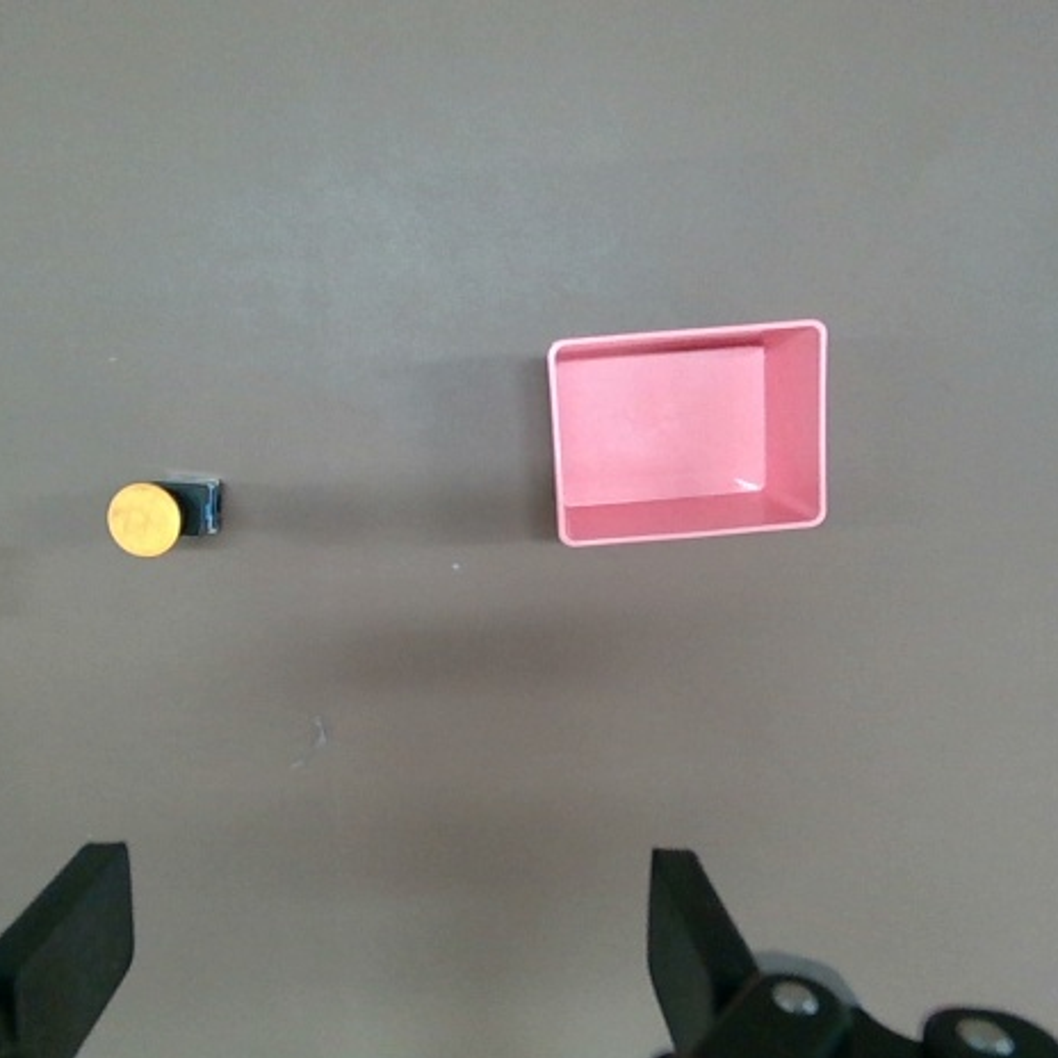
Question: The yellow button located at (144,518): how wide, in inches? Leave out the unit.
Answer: 1.5

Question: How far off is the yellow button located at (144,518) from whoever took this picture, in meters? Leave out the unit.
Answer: 0.459

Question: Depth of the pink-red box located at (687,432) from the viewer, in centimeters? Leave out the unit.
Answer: 53.1

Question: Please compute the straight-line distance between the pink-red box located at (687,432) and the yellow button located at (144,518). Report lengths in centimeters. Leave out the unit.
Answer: 31.5

